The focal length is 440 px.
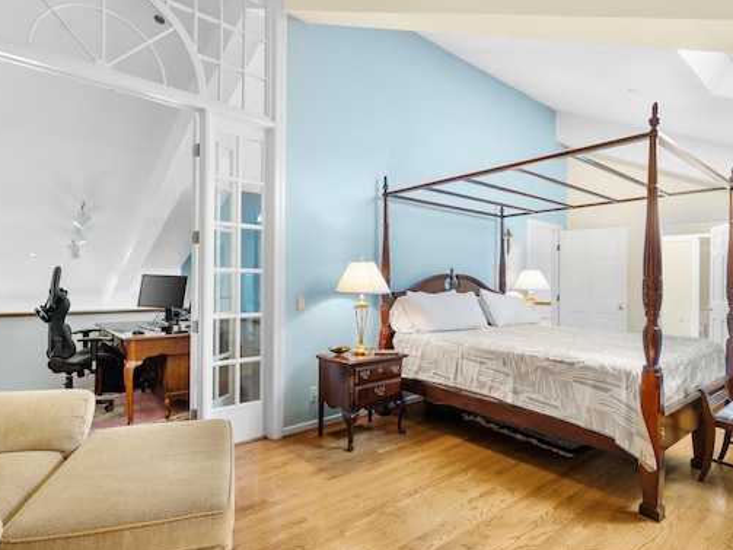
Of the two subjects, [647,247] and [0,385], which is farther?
[0,385]

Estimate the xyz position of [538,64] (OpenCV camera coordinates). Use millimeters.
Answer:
(1729, -2120, 4457)

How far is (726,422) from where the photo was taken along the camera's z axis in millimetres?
2563

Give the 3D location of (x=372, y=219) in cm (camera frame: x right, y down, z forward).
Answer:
(5, -50, 391)

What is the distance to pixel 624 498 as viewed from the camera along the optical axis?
2440mm

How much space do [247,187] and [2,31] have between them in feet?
5.06

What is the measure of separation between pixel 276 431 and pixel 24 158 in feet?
11.1

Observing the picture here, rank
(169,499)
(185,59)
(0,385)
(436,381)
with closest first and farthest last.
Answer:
(169,499) → (185,59) → (436,381) → (0,385)

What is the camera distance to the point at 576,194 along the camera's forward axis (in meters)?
6.42

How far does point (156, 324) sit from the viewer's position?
13.9 ft

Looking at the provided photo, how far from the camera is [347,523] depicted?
2.15 metres

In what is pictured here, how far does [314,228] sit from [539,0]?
6.83ft

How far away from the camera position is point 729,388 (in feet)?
11.0

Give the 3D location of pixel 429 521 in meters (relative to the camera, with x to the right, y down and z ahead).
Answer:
(0.31, 1.22, 2.18)

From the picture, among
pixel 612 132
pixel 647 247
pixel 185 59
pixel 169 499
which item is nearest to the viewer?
pixel 169 499

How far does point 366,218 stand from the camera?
386 centimetres

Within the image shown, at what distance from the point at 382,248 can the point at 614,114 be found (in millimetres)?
3360

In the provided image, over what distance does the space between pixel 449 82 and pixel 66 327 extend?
4.47 m

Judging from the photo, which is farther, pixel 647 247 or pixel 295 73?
pixel 295 73

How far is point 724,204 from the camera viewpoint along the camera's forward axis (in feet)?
17.3

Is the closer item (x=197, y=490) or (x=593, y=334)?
(x=197, y=490)

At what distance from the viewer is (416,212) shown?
4372mm

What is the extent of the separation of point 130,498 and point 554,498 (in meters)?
2.14
